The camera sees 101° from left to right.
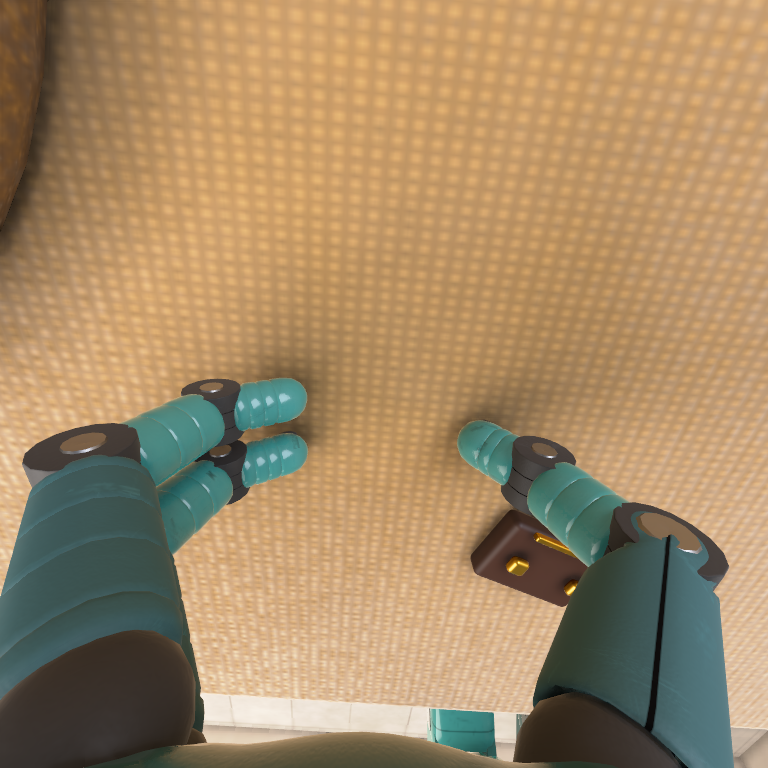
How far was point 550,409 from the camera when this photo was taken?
0.123m

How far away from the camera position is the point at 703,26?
0.265ft

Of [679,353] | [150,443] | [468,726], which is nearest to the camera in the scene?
[150,443]

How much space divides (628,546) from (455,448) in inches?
2.69

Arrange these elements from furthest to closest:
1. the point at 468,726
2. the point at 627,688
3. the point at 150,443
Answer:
the point at 468,726
the point at 150,443
the point at 627,688

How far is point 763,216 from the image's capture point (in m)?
0.097

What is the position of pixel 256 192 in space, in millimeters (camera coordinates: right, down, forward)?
(-39, -59, 96)

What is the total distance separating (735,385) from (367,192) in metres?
0.152

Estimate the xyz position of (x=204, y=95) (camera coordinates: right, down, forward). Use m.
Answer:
(-0.050, -0.080, 0.087)

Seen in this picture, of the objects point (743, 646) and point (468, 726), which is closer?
point (743, 646)

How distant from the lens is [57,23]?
82 mm

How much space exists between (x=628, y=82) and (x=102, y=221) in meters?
0.160

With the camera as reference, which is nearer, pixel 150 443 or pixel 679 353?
pixel 150 443

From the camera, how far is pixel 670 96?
3.39 inches

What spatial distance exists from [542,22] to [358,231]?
2.72 inches

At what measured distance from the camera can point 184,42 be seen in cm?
8.3

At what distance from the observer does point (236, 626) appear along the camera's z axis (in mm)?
177

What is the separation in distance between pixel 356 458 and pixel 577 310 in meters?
0.100

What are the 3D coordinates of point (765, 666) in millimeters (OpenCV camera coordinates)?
(227, 168, 186)

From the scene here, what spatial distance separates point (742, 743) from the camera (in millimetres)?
1768

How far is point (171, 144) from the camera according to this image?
0.300 feet

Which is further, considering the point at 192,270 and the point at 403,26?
the point at 192,270

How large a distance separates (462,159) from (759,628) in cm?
28.4
